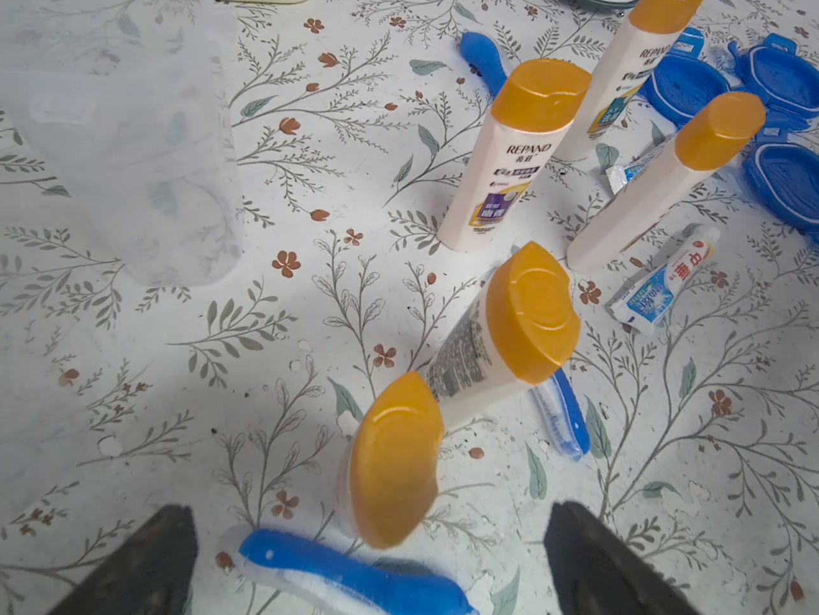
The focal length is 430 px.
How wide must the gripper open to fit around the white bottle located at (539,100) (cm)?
3.5 centimetres.
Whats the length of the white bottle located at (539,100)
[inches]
4.4 inches.
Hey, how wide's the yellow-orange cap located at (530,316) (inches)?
1.2 inches.
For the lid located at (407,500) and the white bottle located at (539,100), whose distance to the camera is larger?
The white bottle.
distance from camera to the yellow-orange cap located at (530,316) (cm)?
13.2 centimetres.
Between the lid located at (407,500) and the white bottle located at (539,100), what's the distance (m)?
0.152 metres.
